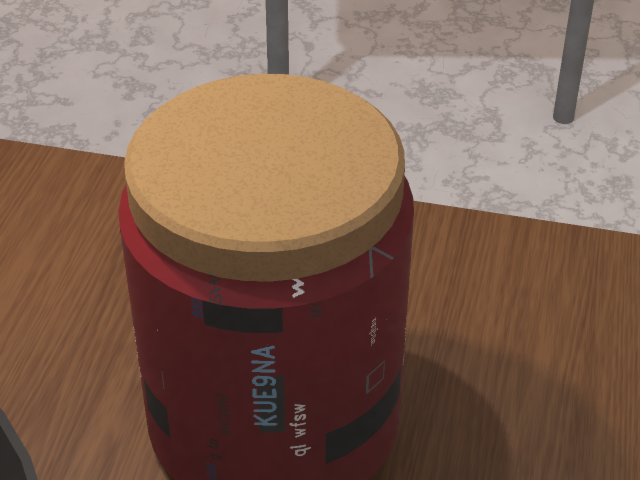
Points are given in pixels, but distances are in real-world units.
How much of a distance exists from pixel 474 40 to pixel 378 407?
1.492 m

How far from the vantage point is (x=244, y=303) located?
35.2 cm

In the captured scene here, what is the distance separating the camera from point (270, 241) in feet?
1.123

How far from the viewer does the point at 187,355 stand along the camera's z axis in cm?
37.4

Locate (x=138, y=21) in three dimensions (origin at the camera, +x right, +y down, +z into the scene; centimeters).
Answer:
(-26.7, -32.1, 187.9)

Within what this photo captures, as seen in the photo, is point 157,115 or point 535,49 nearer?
point 157,115

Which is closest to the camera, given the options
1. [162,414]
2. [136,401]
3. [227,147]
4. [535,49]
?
[227,147]

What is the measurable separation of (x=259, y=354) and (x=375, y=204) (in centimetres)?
5.5

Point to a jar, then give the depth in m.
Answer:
(268,279), 0.349 m

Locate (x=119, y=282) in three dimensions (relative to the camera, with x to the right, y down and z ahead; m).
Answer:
(-0.079, 0.017, 0.505)

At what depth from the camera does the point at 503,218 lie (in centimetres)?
53.4

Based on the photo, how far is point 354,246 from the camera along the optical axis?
353mm

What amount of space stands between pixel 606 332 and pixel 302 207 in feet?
0.593

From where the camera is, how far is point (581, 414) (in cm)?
45.6

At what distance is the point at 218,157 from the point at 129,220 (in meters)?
0.033

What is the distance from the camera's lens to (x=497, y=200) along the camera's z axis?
158.5 centimetres

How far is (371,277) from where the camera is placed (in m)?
0.361

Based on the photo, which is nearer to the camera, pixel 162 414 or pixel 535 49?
pixel 162 414
